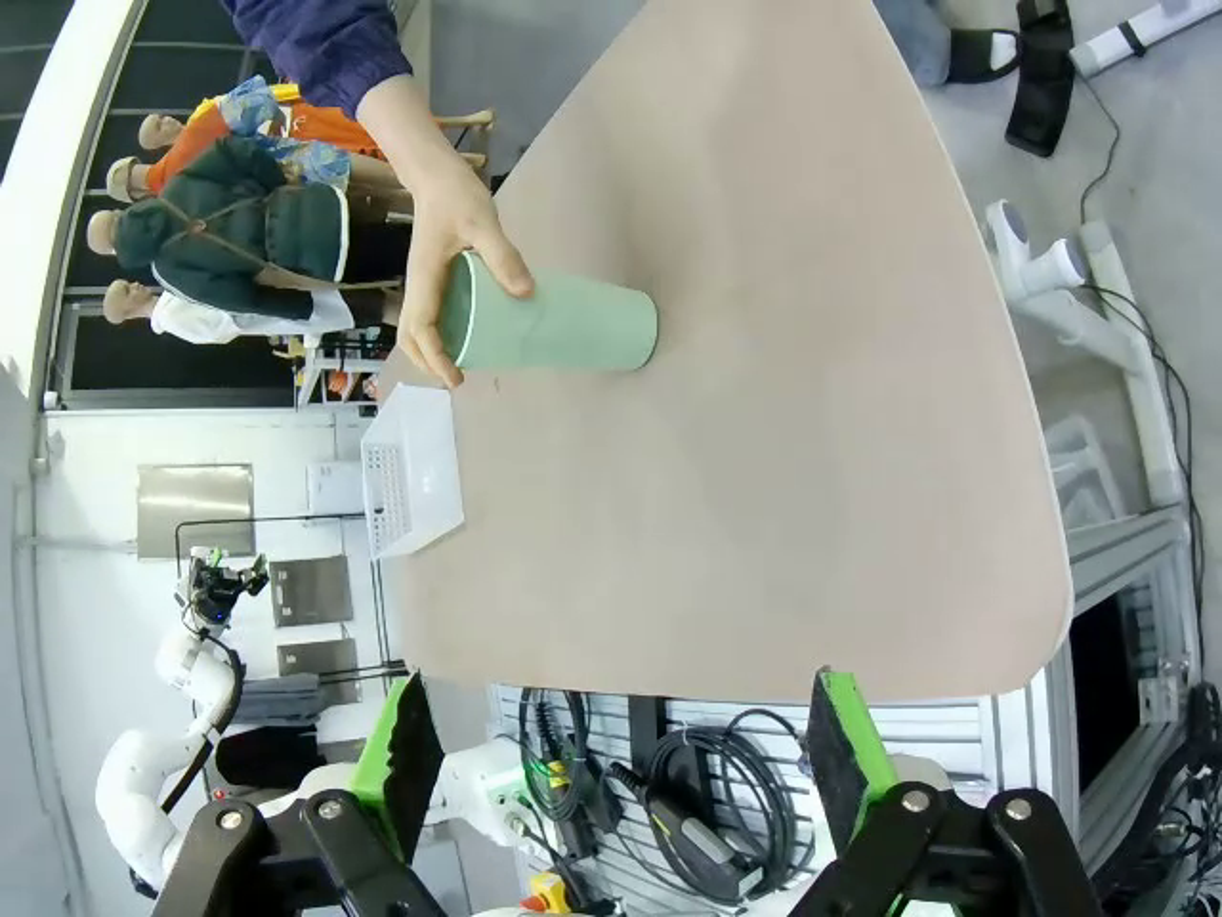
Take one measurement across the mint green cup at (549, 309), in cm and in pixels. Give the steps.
Real span ≈ 6.8 cm
Edge pixels: (549, 274), (549, 367)
Apparent span = 367 - 274 = 93 px
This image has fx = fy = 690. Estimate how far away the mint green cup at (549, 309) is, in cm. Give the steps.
Depth = focal length * real span / apparent span = 690 * 6.8 / 93 = 50.5 cm
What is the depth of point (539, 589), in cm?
73.6
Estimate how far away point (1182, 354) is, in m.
0.78
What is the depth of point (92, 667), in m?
3.27
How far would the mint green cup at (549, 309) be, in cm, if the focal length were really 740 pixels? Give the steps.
Depth = focal length * real span / apparent span = 740 * 6.8 / 93 = 54.1 cm
